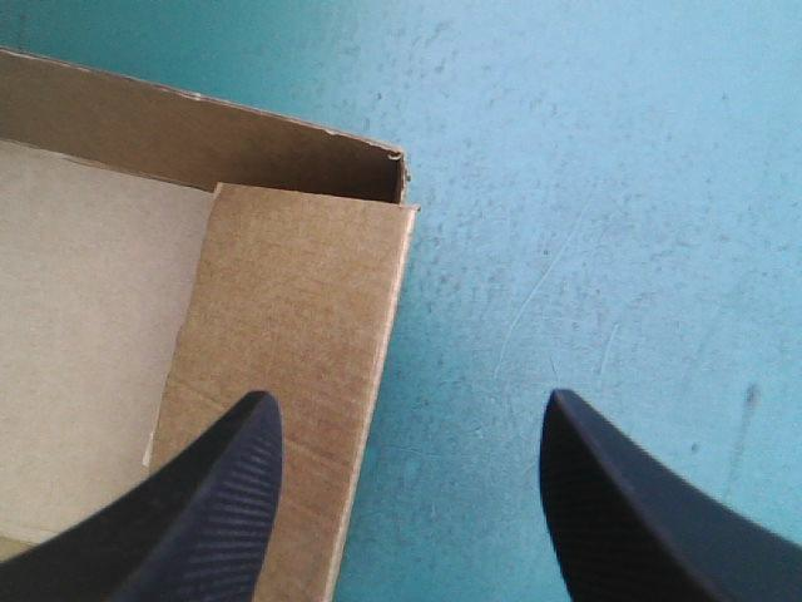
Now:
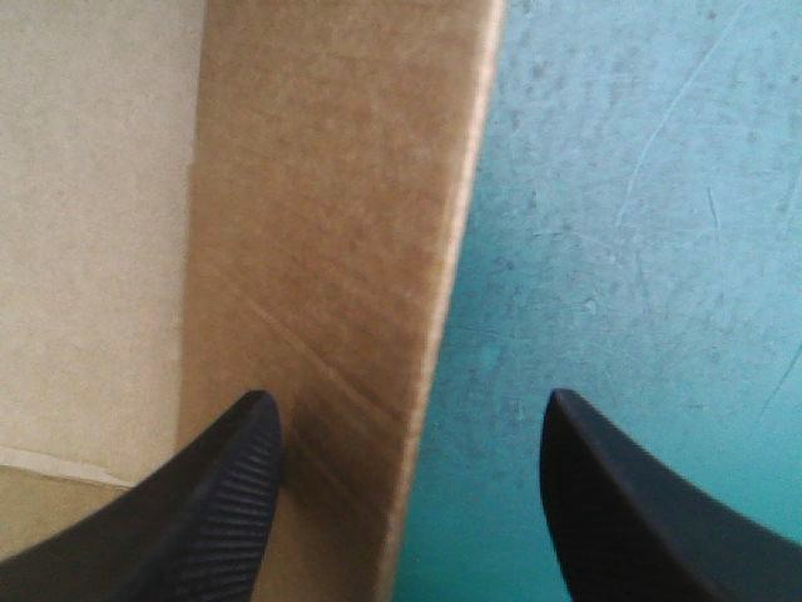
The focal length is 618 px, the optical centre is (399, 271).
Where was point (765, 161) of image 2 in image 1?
[584, 340]
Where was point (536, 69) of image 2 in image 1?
[443, 278]
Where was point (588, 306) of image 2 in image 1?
[478, 433]
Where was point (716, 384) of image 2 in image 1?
hidden
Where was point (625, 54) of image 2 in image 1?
[496, 272]
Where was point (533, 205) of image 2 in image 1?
[441, 362]
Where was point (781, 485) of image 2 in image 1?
hidden
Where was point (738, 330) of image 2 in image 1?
hidden
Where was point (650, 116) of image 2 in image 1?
[513, 309]
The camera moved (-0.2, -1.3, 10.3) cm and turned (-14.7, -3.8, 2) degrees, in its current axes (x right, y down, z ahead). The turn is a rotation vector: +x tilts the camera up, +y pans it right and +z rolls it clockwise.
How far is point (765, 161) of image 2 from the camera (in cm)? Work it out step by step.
In image 1: (584, 340)
Lens distortion: small
With the camera's turn undone = (584, 340) rotated by (14.7, 3.8, -2) degrees = (631, 173)
Disparity in x = 631 − 765 = -134 px
Pixels from centre = 631 − 399 = 232 px
Depth = (focal length × move right − pixels from centre × move ahead) ÷ disparity = (618 × (-0.2) − 232 × 10.3) ÷ (-134) = (-123.6 − 2389.6) ÷ (-134) = -2513.2 ÷ (-134) = 18.8 cm
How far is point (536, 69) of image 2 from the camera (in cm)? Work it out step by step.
In image 1: (443, 278)
Lens distortion: small
With the camera's turn undone = (443, 278) rotated by (14.7, 3.8, -2) degrees = (484, 113)
Disparity in x = 484 − 536 = -52 px
Pixels from centre = 484 − 399 = 85 px
Depth = (focal length × move right − pixels from centre × move ahead) ÷ disparity = (618 × (-0.2) − 85 × 10.3) ÷ (-52) = (-123.6 − 875.5) ÷ (-52) = -999.1 ÷ (-52) = 19.2 cm
